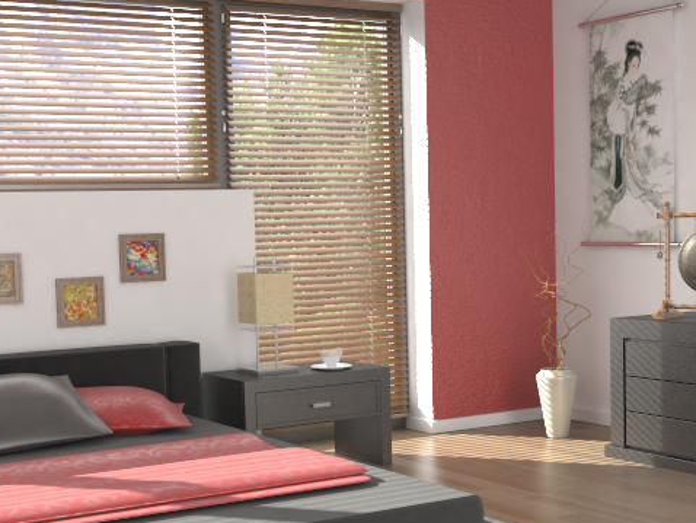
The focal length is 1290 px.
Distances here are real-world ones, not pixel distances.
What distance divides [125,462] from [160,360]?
1339 millimetres

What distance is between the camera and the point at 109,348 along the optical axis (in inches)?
203

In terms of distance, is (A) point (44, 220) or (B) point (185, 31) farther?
(B) point (185, 31)

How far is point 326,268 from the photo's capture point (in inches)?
247

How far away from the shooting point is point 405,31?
252 inches

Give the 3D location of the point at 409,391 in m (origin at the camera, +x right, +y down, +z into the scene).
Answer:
(0.31, 0.65, 6.48)

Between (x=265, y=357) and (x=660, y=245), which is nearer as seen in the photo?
(x=660, y=245)

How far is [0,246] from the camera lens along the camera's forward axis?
5.09 meters

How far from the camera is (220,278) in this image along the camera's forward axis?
5.59 metres

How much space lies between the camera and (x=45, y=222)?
17.0 feet

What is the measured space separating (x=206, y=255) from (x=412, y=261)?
4.15 ft

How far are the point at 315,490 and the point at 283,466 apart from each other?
0.14m

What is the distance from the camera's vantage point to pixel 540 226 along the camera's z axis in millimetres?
6651

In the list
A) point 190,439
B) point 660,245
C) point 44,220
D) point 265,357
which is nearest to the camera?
point 190,439

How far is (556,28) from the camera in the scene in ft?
21.8

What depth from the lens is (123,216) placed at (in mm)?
5358

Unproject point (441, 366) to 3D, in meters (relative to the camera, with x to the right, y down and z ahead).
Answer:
(0.46, 0.52, 6.34)

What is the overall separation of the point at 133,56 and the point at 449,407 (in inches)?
89.2

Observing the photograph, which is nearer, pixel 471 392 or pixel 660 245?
pixel 660 245

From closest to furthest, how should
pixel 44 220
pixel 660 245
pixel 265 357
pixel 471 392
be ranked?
pixel 44 220, pixel 660 245, pixel 265 357, pixel 471 392

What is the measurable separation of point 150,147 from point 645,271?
7.85ft

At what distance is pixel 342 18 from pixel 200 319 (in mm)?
1717

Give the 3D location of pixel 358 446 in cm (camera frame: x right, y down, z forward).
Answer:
(5, 82, 568)
